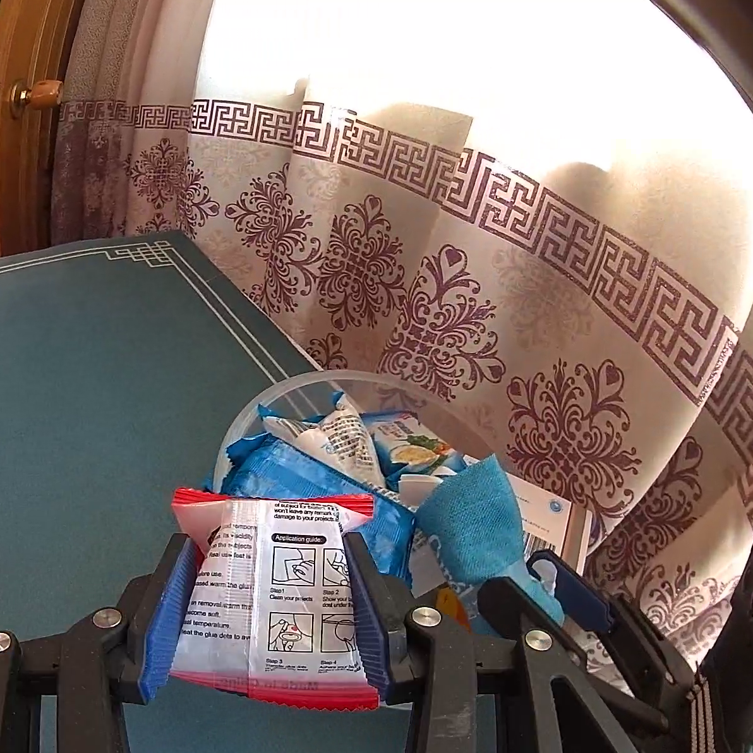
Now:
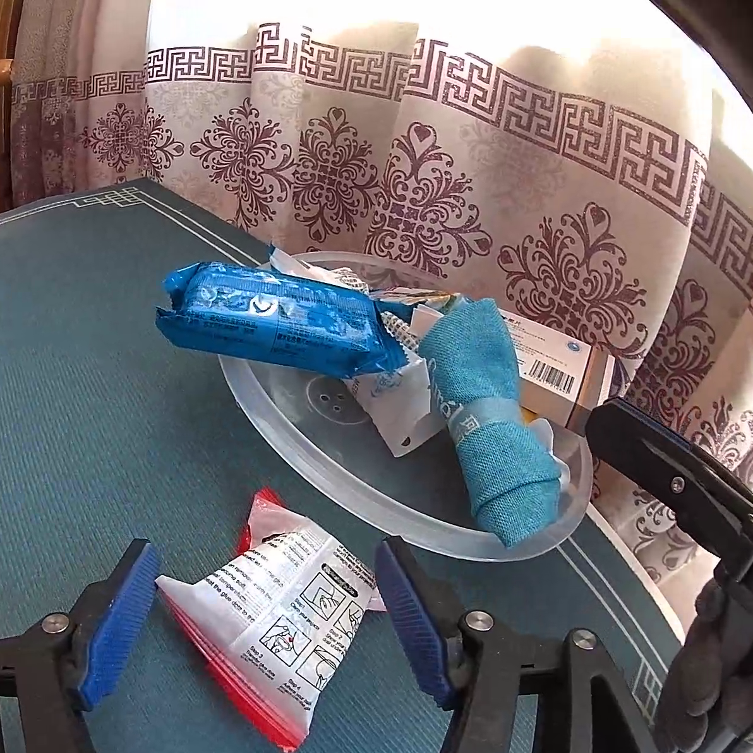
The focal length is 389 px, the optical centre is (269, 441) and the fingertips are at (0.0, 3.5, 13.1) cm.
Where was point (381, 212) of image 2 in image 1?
[400, 331]
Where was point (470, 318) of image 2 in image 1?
[474, 487]
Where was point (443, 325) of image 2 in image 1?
[442, 496]
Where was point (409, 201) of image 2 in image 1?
[428, 325]
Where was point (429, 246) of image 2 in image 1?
[442, 368]
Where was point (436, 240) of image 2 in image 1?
[450, 363]
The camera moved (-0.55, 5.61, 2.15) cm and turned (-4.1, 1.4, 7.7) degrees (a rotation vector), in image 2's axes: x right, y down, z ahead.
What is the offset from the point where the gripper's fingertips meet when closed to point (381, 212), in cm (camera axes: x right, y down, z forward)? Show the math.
Match in image 1: (400, 331)
Lens distortion: too large to triangulate
Depth by eye ≈ 24.3 cm
Right of the camera ≈ 8.3 cm
Down from the camera ≈ -16.9 cm
Offset = (right, down, depth) − fingertips = (8.3, -16.9, 24.3) − (0.0, 3.5, 13.1) = (8.3, -20.4, 11.2) cm
Is that point where the fingertips would close? no
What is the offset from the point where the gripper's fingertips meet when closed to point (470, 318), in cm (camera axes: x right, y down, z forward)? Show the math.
Match in image 1: (474, 487)
Lens distortion: too large to triangulate
Depth by eye ≈ 15.0 cm
Right of the camera ≈ 8.9 cm
Down from the camera ≈ -5.5 cm
Offset = (right, down, depth) − fingertips = (8.9, -5.5, 15.0) − (0.0, 3.5, 13.1) = (8.9, -9.0, 1.9) cm
Is that point where the fingertips would close? no
